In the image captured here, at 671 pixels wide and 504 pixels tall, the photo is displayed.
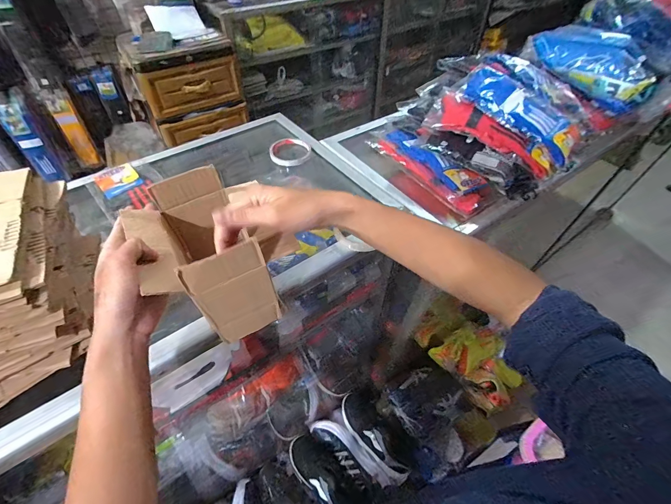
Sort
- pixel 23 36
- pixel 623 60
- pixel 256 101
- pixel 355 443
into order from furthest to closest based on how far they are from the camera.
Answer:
1. pixel 256 101
2. pixel 23 36
3. pixel 355 443
4. pixel 623 60

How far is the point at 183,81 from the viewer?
1.331 metres

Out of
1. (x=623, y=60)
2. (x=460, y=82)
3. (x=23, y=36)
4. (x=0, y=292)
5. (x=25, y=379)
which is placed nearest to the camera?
(x=0, y=292)

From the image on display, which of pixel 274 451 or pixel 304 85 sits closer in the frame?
pixel 274 451

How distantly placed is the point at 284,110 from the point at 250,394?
1571mm

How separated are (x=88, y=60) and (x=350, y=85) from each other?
55.36 inches

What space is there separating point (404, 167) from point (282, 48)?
1.445 metres

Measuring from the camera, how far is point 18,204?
0.357m

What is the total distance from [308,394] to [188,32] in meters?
1.601

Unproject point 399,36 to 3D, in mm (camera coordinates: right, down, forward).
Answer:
(403, -1373, 2060)

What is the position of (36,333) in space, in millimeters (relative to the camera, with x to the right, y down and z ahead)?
(-304, 82, 322)

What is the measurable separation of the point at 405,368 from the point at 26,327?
0.953 m

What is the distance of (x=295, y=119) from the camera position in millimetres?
1981

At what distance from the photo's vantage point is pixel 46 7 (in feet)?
3.959

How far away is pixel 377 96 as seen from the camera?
2234mm

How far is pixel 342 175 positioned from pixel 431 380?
2.621ft

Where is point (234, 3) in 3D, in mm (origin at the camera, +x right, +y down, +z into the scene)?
(-451, -1103, 1404)

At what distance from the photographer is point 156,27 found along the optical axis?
1373mm

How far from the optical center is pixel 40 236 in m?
0.352

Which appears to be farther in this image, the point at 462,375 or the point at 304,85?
the point at 304,85

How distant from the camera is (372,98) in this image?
222.4cm

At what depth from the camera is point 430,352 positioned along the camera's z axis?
1.131 meters

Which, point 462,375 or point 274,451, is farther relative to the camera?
point 462,375
